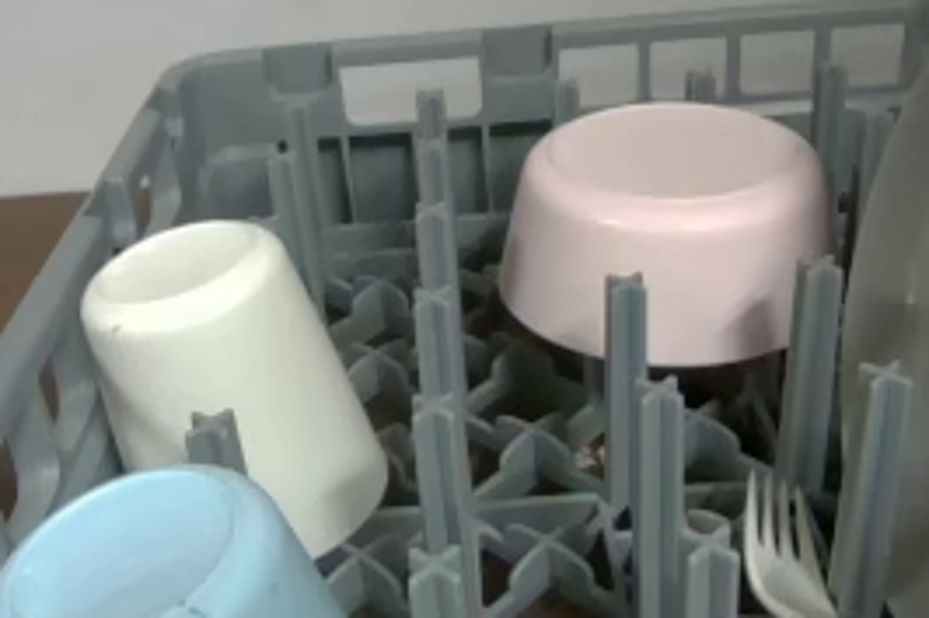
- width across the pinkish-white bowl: 0.097 m.
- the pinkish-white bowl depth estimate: 0.354 m.
